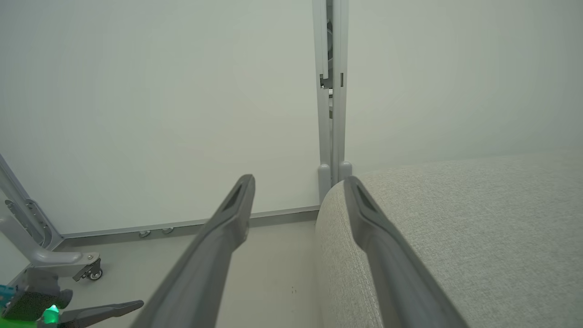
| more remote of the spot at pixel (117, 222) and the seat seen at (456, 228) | The spot at pixel (117, 222) |
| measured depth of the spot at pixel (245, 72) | 56 centimeters |
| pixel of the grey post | (339, 121) |
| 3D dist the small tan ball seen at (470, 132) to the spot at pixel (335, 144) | Small tan ball not visible |
